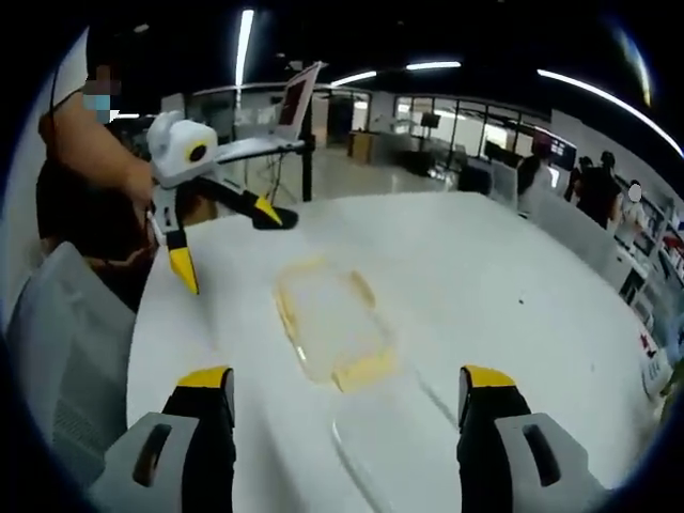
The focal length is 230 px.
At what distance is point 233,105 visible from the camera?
3.987m

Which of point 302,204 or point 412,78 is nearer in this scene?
point 302,204

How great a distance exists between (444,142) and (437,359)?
5.347 m

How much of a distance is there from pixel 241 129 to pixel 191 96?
173.5 cm

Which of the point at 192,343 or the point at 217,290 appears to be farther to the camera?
the point at 217,290

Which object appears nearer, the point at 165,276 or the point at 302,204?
the point at 165,276

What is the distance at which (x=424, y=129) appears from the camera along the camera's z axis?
14.289 feet

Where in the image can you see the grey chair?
(53, 353)

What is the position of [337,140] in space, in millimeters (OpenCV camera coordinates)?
(-201, -3025, 5019)

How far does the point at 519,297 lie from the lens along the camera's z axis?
0.320m

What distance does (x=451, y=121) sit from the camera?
414.3 cm

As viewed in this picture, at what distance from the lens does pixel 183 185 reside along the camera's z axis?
207 mm

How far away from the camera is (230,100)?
3886 mm

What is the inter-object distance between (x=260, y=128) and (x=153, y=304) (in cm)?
576.7

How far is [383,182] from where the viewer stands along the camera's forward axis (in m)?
3.512

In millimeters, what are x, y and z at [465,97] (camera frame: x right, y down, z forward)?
(2824, -3888, 3707)

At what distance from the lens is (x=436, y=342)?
0.248 metres

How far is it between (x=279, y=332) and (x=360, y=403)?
0.400 feet
